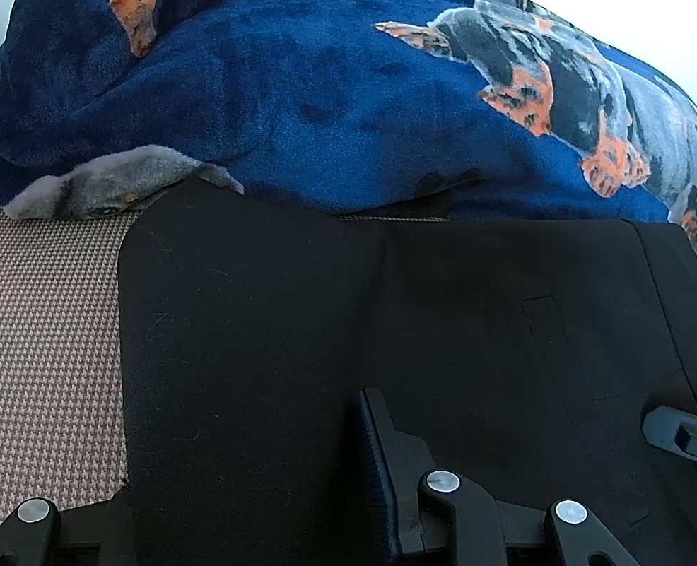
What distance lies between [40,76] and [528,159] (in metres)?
0.284

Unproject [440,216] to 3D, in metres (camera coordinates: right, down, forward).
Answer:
(0.058, -0.041, 0.267)

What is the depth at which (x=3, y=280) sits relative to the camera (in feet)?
0.510

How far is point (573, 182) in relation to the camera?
0.897ft

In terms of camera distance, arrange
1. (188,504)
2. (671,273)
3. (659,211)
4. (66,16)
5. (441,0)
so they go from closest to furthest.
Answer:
(188,504), (66,16), (671,273), (441,0), (659,211)

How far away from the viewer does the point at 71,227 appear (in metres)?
0.192

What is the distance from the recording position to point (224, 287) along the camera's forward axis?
0.144m

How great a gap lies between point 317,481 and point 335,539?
1.7cm

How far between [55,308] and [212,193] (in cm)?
8.7

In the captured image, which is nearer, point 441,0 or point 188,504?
point 188,504

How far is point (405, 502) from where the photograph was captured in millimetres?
77

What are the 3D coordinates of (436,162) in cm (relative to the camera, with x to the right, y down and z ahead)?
(5.0, -6.7, 23.5)

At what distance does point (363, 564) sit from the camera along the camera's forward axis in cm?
9.6

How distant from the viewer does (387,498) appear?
7.8cm

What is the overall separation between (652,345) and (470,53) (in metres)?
0.190

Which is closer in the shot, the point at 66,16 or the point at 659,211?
the point at 66,16

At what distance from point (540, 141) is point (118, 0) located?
264mm

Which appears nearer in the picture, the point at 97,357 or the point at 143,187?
the point at 97,357

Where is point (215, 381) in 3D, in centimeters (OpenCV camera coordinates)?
(-3.7, 2.8, 11.6)

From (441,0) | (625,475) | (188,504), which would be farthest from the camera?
(441,0)

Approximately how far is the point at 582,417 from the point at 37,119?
0.285 m

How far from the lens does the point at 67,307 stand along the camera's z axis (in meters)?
0.157

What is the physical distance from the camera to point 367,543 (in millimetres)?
101
